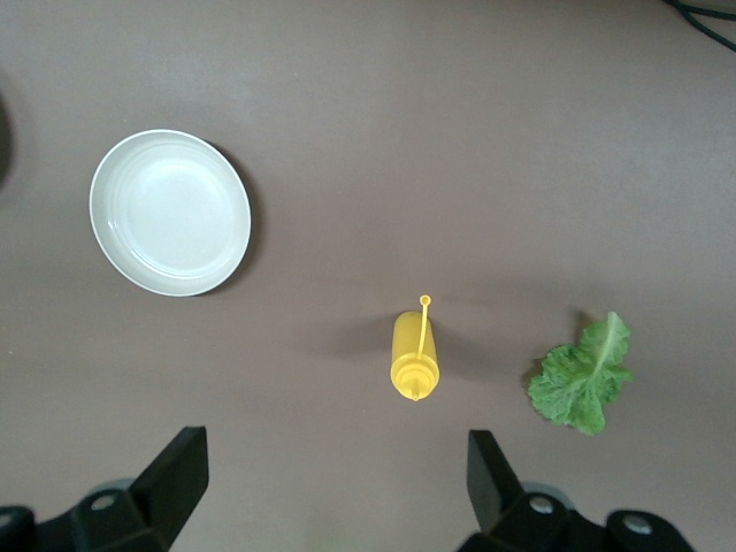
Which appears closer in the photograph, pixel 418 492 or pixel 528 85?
pixel 528 85

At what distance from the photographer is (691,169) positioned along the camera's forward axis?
1.660 feet

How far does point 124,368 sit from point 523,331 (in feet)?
1.774

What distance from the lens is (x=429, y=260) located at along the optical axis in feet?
1.804

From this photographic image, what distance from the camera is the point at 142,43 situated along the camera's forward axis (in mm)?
511

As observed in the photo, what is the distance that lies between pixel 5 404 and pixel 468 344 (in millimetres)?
665

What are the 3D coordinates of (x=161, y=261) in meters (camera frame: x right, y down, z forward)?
(-0.267, -0.021, 0.566)

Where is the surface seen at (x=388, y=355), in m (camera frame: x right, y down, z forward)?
(0.023, 0.102, 0.584)

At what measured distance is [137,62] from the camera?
1.695 ft

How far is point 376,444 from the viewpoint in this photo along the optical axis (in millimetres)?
616

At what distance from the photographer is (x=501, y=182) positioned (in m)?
0.523

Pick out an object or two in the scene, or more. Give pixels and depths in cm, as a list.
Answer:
- green lettuce leaf [583,375]: 54.9 cm

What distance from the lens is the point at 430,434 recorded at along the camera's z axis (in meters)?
0.607

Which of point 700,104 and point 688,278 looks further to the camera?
point 688,278

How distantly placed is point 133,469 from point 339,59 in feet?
2.083

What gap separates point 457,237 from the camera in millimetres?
541

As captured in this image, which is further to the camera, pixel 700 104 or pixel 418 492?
pixel 418 492

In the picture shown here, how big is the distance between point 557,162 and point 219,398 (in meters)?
0.531
